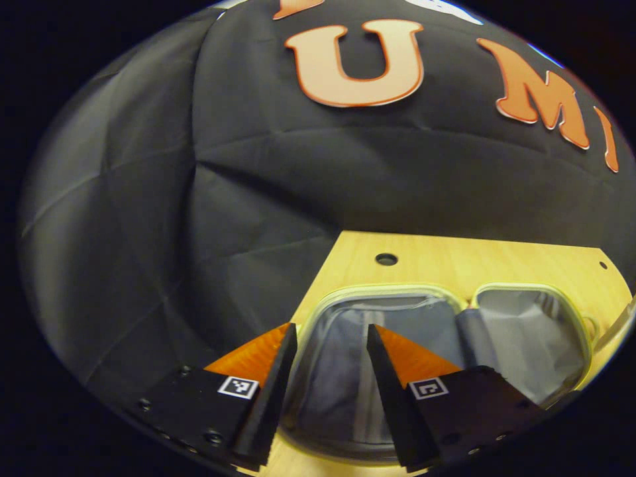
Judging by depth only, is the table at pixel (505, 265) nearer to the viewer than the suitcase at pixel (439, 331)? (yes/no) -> No.
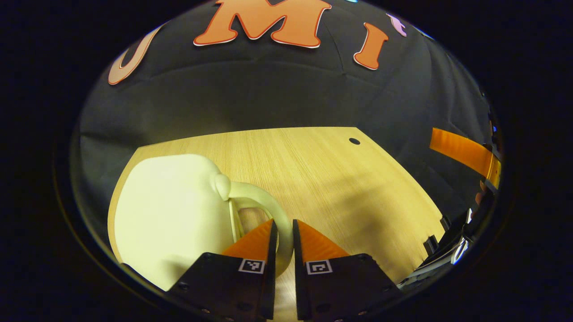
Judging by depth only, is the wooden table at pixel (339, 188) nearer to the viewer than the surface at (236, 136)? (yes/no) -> Yes.
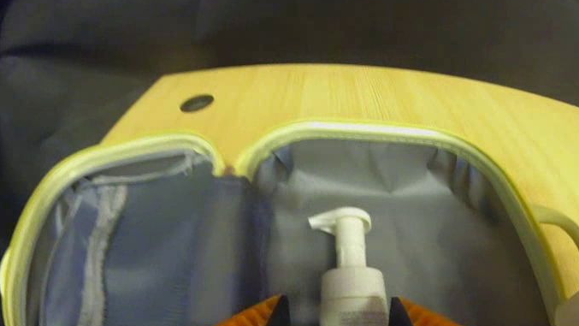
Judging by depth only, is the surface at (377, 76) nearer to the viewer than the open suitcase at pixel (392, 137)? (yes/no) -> No.
